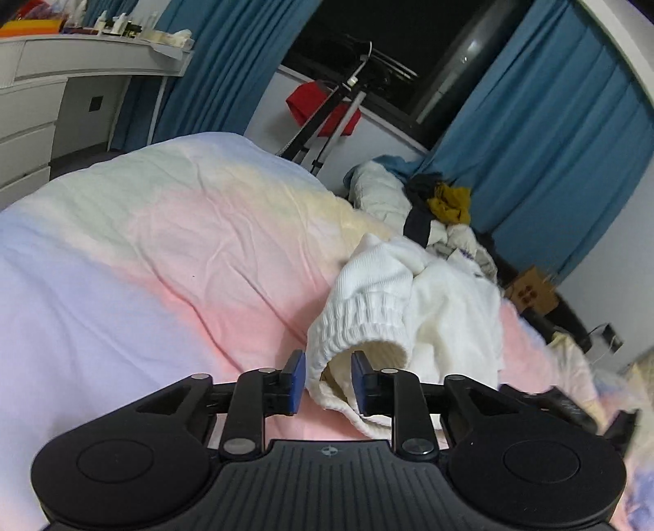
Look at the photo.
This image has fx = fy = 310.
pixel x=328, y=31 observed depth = 136 cm
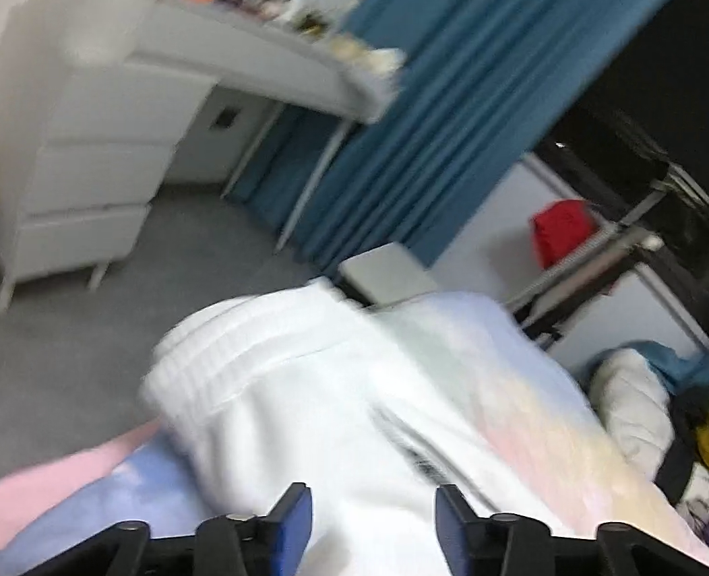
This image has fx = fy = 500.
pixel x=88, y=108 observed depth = 88 cm
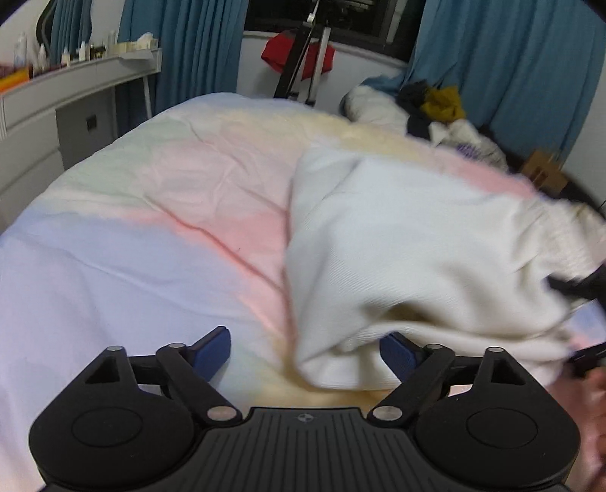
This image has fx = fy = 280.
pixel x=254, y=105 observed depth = 60 cm
